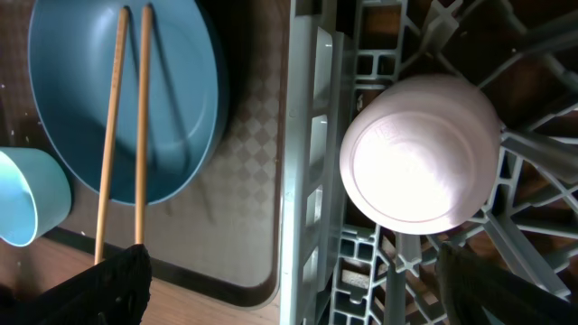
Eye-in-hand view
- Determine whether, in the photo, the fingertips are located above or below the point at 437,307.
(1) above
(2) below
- (1) above
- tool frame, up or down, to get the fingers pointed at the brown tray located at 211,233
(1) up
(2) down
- (2) down
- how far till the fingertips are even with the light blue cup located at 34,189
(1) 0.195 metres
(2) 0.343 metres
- (1) 0.195 metres
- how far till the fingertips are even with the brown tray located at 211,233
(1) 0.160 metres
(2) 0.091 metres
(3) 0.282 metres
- (1) 0.160 metres
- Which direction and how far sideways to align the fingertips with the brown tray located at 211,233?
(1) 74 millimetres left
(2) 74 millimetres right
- (1) 74 millimetres left
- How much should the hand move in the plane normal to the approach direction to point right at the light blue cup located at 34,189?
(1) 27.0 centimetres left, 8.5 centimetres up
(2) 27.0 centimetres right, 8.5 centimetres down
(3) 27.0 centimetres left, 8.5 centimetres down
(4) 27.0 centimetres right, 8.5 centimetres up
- (3) 27.0 centimetres left, 8.5 centimetres down
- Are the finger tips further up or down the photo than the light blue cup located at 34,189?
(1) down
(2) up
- (1) down
